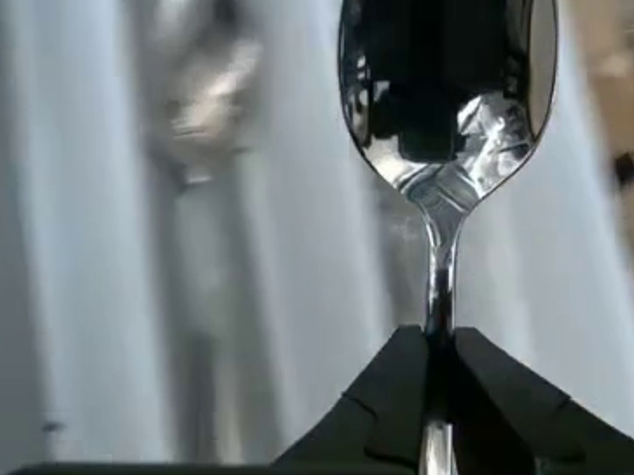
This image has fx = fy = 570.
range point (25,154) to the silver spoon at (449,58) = 0.10 m.
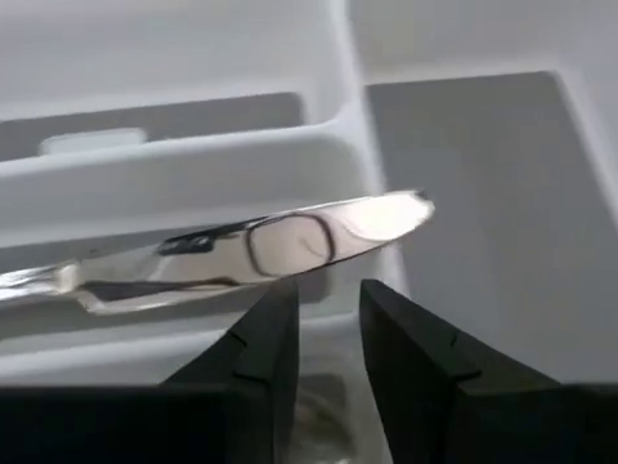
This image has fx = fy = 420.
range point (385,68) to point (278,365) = 0.16 m.
